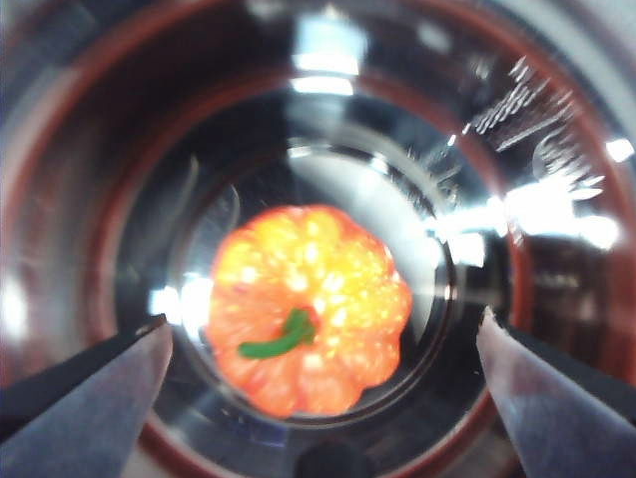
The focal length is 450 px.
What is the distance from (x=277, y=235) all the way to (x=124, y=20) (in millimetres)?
79

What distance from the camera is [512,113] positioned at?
0.165 meters

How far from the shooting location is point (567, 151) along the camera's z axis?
0.155 m

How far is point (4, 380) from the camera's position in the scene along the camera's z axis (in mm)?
131

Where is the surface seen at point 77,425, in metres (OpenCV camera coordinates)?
(-0.037, 0.028, 0.070)

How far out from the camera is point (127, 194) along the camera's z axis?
177mm

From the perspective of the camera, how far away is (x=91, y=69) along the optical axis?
13.7 centimetres

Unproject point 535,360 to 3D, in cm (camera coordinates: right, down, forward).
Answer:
(4.1, 2.3, 8.5)

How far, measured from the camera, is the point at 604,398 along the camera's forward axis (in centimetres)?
6.9

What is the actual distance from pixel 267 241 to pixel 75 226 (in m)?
0.067

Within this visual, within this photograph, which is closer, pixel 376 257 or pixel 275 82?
pixel 376 257

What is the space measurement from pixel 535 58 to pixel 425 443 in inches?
5.80

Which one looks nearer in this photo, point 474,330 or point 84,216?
point 84,216

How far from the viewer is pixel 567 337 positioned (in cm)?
17.2

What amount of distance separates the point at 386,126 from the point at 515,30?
0.237ft

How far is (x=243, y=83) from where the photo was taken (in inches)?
7.10

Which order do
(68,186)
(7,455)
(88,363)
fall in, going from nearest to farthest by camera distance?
(7,455) < (88,363) < (68,186)

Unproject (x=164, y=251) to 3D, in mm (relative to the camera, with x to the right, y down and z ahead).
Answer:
(-66, 5, 196)

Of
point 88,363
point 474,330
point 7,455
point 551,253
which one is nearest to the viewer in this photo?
point 7,455

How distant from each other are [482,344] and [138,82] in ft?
0.438

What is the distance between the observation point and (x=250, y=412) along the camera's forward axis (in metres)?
0.191

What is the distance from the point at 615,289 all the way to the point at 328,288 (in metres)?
0.101
